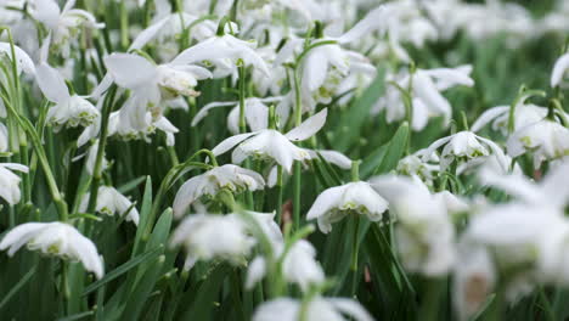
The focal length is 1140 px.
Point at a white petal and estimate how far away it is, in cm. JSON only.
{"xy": [130, 69], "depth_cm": 36.8}
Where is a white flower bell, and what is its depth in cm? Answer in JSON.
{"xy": [274, 142], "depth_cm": 41.2}
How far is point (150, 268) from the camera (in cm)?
39.5
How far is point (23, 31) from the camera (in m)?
0.52
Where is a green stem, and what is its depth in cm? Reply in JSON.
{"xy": [101, 148], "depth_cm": 39.8}
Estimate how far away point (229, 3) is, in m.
0.52
